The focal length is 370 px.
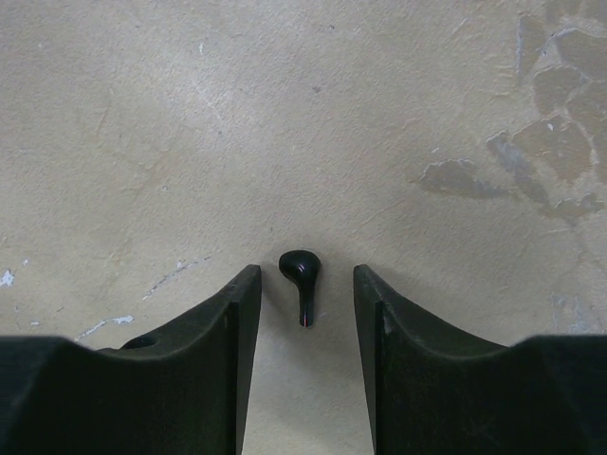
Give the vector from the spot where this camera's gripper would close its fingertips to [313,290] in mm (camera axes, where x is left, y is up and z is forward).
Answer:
(-3, -8, 3)

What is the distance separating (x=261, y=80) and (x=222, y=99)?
17 millimetres

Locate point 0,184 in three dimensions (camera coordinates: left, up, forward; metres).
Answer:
(0.129, 0.020, 0.154)

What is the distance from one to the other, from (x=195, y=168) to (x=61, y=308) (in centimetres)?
8.9

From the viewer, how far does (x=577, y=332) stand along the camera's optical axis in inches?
6.01

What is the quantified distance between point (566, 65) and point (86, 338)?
224mm

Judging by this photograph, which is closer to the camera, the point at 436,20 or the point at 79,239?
the point at 436,20

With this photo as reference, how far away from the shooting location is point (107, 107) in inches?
5.74

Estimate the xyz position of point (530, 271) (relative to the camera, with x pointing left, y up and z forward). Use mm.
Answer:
(-89, -16, 149)

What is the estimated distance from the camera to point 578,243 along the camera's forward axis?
0.15 meters

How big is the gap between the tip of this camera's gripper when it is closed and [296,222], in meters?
0.02

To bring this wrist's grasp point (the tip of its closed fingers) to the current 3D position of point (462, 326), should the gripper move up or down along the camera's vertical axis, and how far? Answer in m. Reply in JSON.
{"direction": "down", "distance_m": 0.023}

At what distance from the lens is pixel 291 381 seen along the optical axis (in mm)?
163

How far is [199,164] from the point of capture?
14.8cm

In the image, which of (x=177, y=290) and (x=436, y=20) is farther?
(x=177, y=290)

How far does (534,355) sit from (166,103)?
14.8 centimetres

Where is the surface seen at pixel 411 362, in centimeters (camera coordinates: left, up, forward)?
(-1.7, -2.2, 6.3)

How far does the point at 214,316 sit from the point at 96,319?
0.10 metres

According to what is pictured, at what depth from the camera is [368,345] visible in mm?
104

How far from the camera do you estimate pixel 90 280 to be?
15.9 centimetres

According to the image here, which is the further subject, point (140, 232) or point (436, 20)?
point (140, 232)

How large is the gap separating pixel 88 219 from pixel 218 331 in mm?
104

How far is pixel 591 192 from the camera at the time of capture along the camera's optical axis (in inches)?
5.61

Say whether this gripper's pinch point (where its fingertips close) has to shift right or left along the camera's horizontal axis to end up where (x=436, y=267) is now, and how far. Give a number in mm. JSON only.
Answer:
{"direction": "right", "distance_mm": 53}

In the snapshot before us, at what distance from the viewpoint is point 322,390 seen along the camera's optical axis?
163mm
